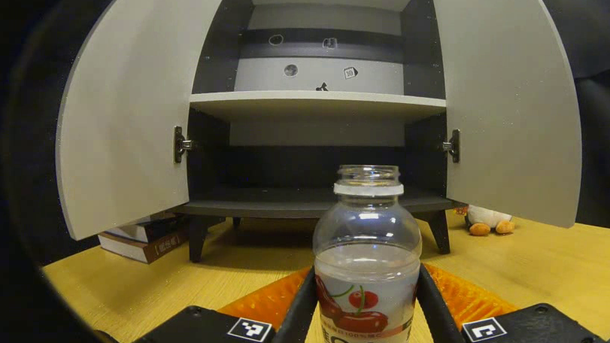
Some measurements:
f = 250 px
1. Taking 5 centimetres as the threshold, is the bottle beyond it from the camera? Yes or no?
Yes
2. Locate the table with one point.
(550, 271)
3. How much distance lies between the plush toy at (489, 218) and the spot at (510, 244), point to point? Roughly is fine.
Straight-line distance, the plush toy at (489, 218) to the spot at (510, 244): 9 centimetres.
